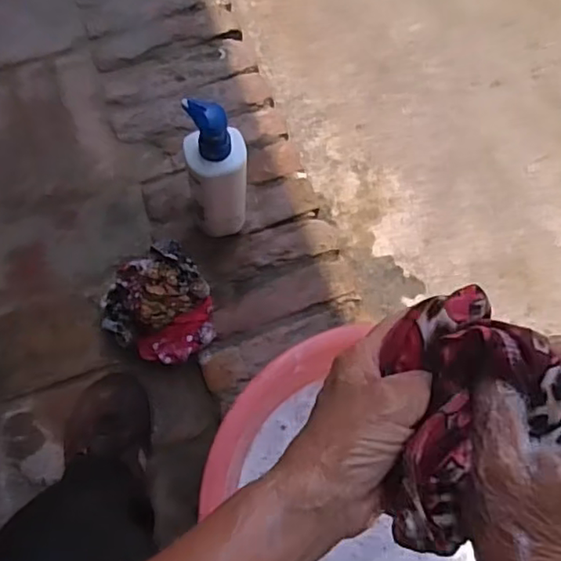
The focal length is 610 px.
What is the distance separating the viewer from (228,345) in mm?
777

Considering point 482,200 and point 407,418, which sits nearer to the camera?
point 407,418

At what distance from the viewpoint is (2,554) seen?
0.369 metres

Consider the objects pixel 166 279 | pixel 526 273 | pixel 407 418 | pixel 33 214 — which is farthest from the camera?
pixel 526 273

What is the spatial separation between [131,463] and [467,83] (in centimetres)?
78.5

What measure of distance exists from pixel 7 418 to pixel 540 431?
638 mm

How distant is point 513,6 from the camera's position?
3.443 feet

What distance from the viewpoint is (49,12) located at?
2.934 feet

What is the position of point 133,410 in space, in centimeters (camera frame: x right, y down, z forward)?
(-16.9, 15.0, 69.8)

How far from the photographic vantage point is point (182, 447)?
0.746m

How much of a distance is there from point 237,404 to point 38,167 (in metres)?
0.465

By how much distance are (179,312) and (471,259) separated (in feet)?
1.506

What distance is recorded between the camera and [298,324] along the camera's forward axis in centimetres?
78.8

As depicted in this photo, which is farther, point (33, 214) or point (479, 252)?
point (479, 252)

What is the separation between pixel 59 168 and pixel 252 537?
0.692 meters

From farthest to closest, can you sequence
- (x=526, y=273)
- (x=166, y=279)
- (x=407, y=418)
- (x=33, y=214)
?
1. (x=526, y=273)
2. (x=33, y=214)
3. (x=166, y=279)
4. (x=407, y=418)

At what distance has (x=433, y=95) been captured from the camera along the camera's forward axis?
99.6cm

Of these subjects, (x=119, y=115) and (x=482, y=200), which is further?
(x=482, y=200)

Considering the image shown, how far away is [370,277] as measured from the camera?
35.53 inches

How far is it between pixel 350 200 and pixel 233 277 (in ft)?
0.776

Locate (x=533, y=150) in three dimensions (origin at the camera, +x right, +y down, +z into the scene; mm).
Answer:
(406, -209, 1002)

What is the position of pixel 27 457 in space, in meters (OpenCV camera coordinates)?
(-0.302, 0.210, 0.716)

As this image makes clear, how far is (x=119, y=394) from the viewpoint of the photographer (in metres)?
0.689
